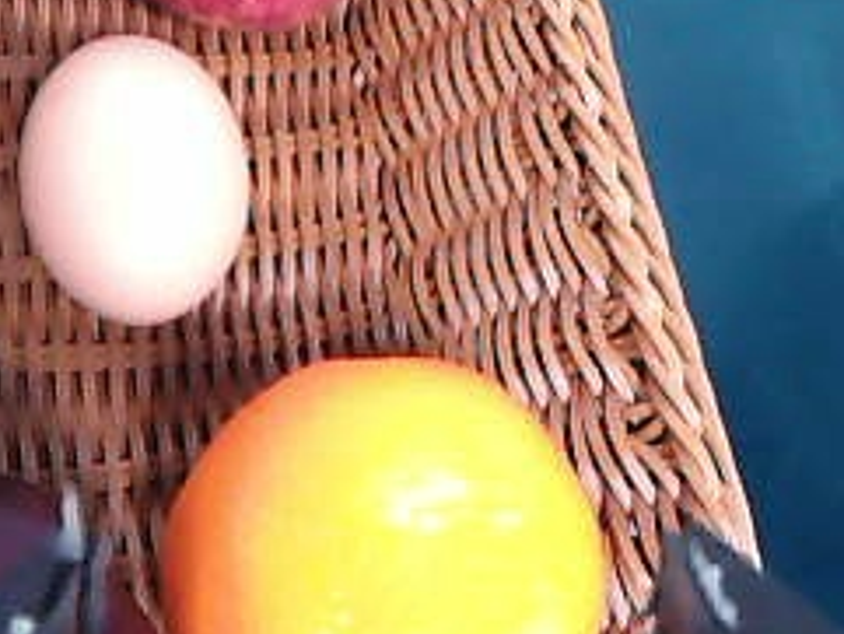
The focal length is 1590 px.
To place the egg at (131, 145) at the horizontal centre of the image, should we move it left or right?
Answer: right
Would the egg be too wide to fit between fingers spread 0.075 m apart?
Answer: no
